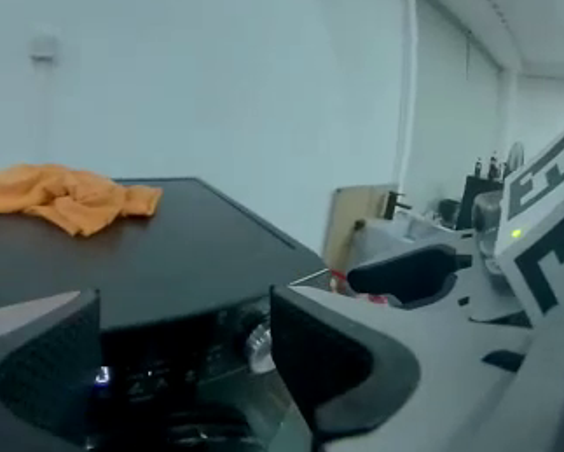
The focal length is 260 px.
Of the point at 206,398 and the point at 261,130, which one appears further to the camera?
the point at 261,130

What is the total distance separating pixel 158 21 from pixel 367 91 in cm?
116.0

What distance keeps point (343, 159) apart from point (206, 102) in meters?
0.821

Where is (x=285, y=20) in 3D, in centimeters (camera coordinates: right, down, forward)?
(7.5, -87.1, 95.0)

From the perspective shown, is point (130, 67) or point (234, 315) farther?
point (130, 67)

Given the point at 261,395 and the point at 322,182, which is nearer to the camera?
the point at 261,395

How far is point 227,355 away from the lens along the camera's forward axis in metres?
0.271

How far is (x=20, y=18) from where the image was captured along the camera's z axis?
14.71 inches

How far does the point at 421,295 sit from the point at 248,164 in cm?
94.7

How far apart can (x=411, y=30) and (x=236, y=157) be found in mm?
1501

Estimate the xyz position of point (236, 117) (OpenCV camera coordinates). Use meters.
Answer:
(-0.165, -0.426, 0.980)

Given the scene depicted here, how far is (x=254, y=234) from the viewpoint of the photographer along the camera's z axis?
411 millimetres

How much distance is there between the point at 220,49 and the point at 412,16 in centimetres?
146.5

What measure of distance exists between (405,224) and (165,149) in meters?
1.495

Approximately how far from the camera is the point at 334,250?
5.369 ft

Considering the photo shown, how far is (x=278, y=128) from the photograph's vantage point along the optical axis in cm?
111.8

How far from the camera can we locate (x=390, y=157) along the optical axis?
5.599 feet

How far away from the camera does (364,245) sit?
1.634 meters

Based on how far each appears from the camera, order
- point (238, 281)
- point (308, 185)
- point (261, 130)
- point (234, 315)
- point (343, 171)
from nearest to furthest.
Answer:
point (234, 315) < point (238, 281) < point (261, 130) < point (308, 185) < point (343, 171)

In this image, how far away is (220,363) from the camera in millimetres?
269

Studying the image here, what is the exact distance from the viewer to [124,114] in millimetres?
721

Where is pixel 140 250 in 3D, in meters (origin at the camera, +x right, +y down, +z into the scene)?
(-0.172, 0.037, 0.301)

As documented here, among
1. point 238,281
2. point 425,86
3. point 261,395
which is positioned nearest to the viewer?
point 238,281
